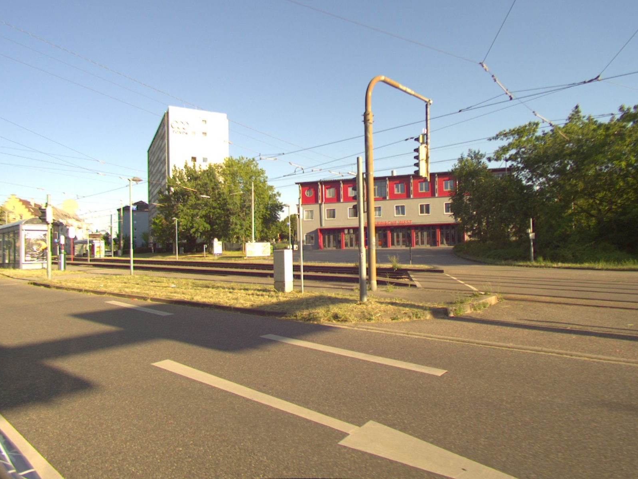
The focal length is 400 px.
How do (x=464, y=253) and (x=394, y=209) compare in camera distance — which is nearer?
(x=464, y=253)

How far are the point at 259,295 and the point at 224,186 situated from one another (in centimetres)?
6966

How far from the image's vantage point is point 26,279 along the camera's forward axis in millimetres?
17989

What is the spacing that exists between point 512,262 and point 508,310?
2575 centimetres

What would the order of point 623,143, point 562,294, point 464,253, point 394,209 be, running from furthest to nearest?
point 394,209, point 464,253, point 623,143, point 562,294

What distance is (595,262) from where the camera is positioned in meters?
28.6

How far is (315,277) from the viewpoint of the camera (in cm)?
1763

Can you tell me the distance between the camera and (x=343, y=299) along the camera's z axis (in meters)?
9.62

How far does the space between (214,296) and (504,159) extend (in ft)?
155

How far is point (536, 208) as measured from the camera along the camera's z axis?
115 ft

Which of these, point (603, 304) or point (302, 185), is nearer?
point (603, 304)

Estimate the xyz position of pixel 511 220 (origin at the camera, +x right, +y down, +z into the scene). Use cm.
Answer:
(1767, -173, 3693)

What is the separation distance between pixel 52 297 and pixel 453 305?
10761 mm

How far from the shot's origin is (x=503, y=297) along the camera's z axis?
10.1 meters

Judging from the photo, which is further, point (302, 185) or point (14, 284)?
point (302, 185)

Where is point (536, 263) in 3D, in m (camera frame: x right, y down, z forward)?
(16.25, 1.72, 30.10)

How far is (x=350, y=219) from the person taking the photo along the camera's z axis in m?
69.4

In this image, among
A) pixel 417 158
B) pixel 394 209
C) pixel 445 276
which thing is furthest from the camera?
pixel 394 209

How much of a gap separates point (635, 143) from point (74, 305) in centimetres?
3486

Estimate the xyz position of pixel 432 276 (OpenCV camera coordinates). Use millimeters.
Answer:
(5339, 1674, 18948)

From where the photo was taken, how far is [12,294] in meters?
12.0

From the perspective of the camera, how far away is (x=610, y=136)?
109ft

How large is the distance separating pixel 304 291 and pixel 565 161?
3641cm
